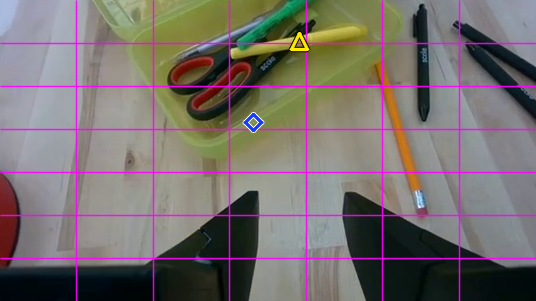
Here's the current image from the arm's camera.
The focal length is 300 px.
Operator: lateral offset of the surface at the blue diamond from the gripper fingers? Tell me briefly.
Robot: Something like 3 cm to the left.
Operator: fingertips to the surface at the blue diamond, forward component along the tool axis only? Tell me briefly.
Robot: 14 cm or so.
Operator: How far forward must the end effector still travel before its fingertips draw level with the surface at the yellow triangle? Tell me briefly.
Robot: 19 cm in the pointing direction.
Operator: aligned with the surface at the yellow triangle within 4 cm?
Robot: No.
